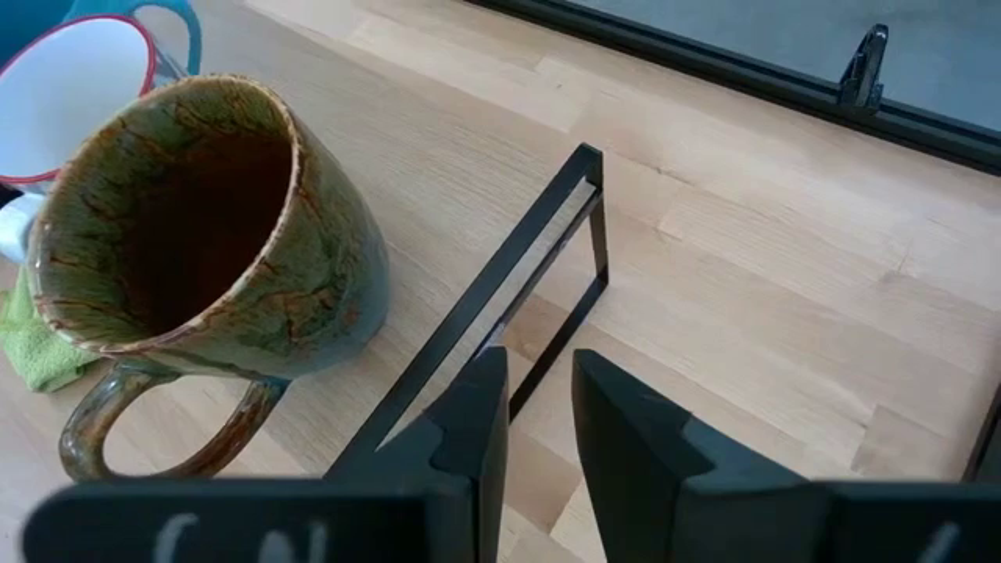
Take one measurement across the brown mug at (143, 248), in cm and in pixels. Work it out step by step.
Actual size ≈ 11.8 cm
Opposite edges: (70, 162), (276, 402)
Size in the image = √((276 − 70)² + (402 − 162)²) = 316 px
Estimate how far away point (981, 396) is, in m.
0.320
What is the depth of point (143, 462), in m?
0.417
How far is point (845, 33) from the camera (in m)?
0.427
